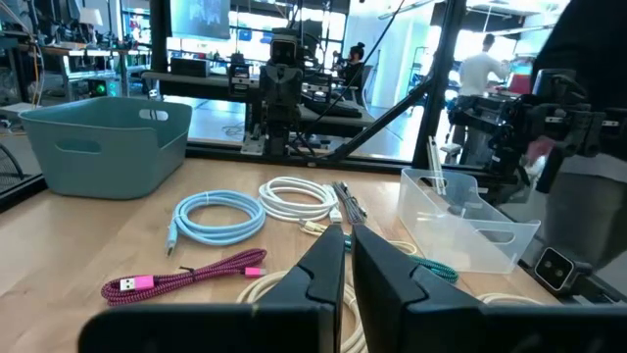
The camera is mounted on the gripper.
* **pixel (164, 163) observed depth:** 52.9 centimetres
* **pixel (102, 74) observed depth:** 347.8 centimetres
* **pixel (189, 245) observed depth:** 39.4 centimetres
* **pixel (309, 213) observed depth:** 50.1 centimetres
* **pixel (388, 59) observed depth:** 418.9 centimetres
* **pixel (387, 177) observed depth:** 72.2 centimetres
